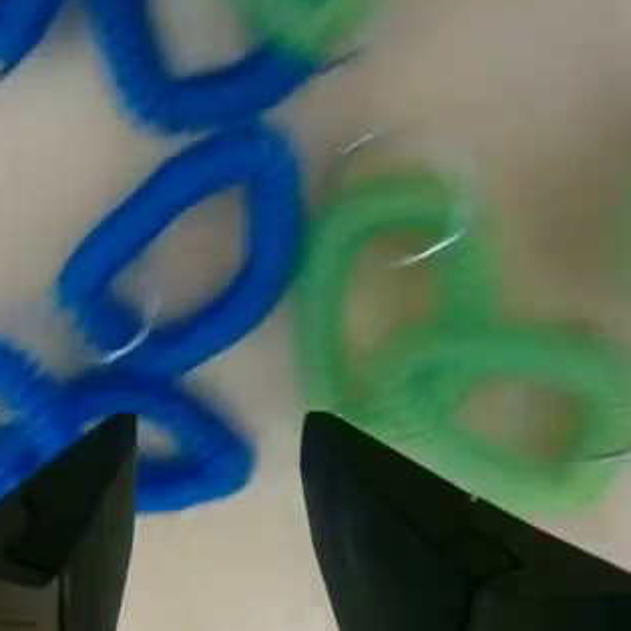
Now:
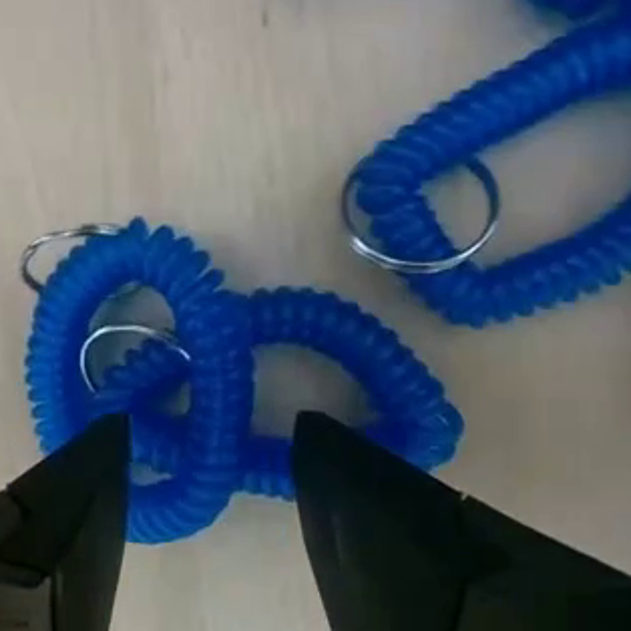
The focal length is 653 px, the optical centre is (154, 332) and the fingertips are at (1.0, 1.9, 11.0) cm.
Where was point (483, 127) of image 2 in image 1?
[133, 235]
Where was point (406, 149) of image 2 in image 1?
[83, 262]
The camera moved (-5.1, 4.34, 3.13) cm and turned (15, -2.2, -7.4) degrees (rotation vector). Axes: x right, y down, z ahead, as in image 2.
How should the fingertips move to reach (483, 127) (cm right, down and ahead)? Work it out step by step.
In image 1: (133, 235)
Lens distortion: small
With the camera's turn undone = (133, 235) rotated by (-15, 2.2, 7.4) degrees = (160, 406)
Disparity in x = 160 - 483 = -323 px
Pixels from centre = 160 - 154 = 6 px
Depth = (focal length × move right - pixels from centre × move ahead) / disparity = (653 × (-5.1) - 6 × 3.13) / (-323) = (-3330.3 - 18.78) / (-323) = -3349.08 / (-323) = 10.4 cm
Right of the camera = (x - centre x) × depth / focal length = (483 - 154) × 10.4 / 653 = 5.2 cm
Down from the camera = (y - centre y) × depth / focal length = (127 - 332) × 10.4 / 653 = -3.3 cm
Offset = (right, down, depth) - fingertips = (5.2, -3.3, 10.4) - (1.0, 1.9, 11.0) = (4.2, -5.2, -0.6) cm
Would the fingertips close on that exact spot? no
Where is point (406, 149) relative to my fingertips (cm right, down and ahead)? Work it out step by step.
In image 1: (83, 262)
Lens distortion: small
With the camera's turn undone = (83, 262) rotated by (-15, 2.2, 7.4) degrees = (107, 427)
Disparity in x = 107 - 406 = -299 px
Pixels from centre = 107 - 154 = -47 px
Depth = (focal length × move right - pixels from centre × move ahead) / disparity = (653 × (-5.1) - (-47) × 3.13) / (-299) = (-3330.3 - (-147.11)) / (-299) = -3183.19 / (-299) = 10.6 cm
Right of the camera = (x - centre x) × depth / focal length = (406 - 154) × 10.6 / 653 = 4.1 cm
Down from the camera = (y - centre y) × depth / focal length = (149 - 332) × 10.6 / 653 = -3.0 cm
Offset = (right, down, depth) - fingertips = (4.1, -3.0, 10.6) - (1.0, 1.9, 11.0) = (3.1, -4.9, -0.4) cm
Would the fingertips close on that exact spot? no
